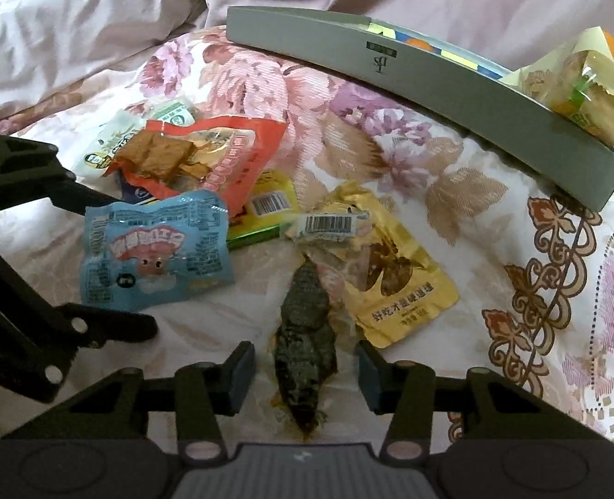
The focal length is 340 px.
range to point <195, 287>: 7.0 in
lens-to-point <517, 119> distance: 6.1 in
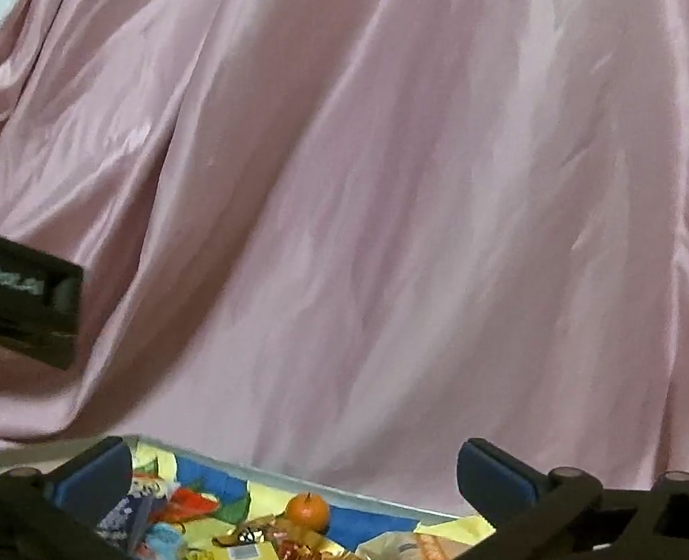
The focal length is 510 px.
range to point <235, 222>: 20.7 in
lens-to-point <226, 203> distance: 19.2 in
